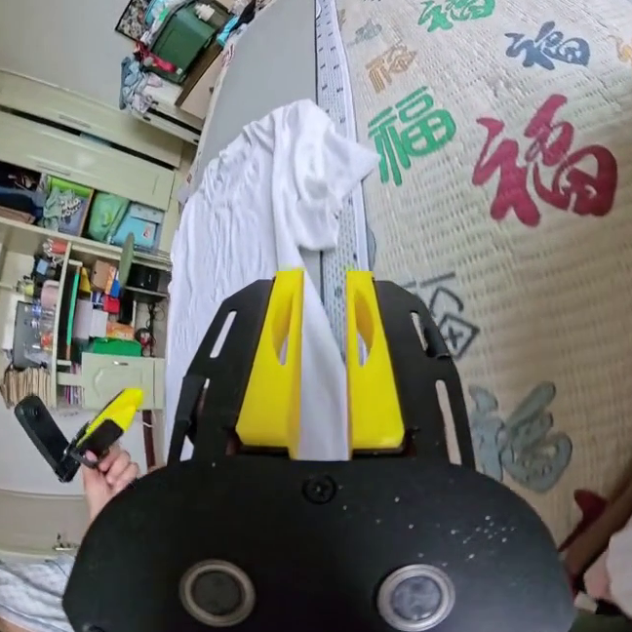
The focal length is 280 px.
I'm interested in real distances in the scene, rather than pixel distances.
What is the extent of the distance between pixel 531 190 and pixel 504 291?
0.312ft

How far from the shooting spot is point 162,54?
120.5 cm

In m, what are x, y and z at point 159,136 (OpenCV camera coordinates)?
(-1.695, -1.839, 2.259)

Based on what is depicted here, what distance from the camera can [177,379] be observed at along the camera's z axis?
0.623m

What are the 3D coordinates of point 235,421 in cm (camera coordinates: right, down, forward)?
(-2.1, 2.7, 6.7)

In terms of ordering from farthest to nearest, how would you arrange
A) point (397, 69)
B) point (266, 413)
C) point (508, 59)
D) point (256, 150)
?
point (256, 150) > point (397, 69) > point (508, 59) > point (266, 413)

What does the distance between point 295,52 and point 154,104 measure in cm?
183.9

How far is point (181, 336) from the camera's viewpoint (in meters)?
0.632

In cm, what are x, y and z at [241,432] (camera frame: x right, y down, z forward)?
(-1.9, 2.9, 6.5)

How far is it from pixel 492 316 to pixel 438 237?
0.093 m

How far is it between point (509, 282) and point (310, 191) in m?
0.286

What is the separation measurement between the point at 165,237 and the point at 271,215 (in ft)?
8.512

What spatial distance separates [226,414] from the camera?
0.069m

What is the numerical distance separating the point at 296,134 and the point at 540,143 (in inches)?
14.75

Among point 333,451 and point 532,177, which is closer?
point 532,177

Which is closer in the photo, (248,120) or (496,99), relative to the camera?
(496,99)

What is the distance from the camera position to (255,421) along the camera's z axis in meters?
0.067

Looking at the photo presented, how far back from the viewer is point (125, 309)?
2482 mm

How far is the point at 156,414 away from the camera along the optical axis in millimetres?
2551

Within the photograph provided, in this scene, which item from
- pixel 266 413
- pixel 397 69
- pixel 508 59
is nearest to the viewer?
pixel 266 413

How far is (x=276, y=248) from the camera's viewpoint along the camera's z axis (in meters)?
0.403

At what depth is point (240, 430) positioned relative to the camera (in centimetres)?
6.6

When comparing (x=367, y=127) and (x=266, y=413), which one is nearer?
(x=266, y=413)
